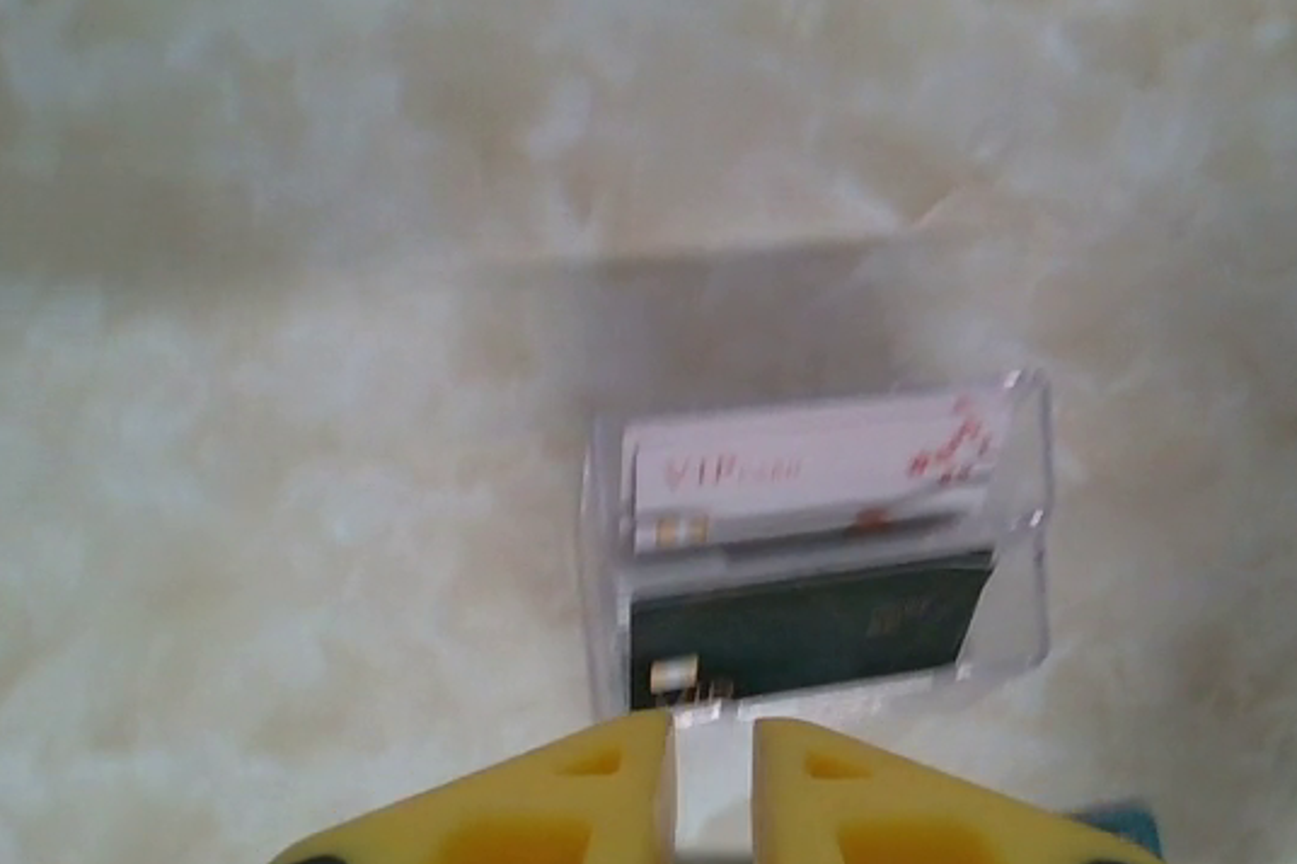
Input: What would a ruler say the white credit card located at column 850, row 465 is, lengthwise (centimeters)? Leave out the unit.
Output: 8.6
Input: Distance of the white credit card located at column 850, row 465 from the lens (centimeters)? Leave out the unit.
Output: 21.3
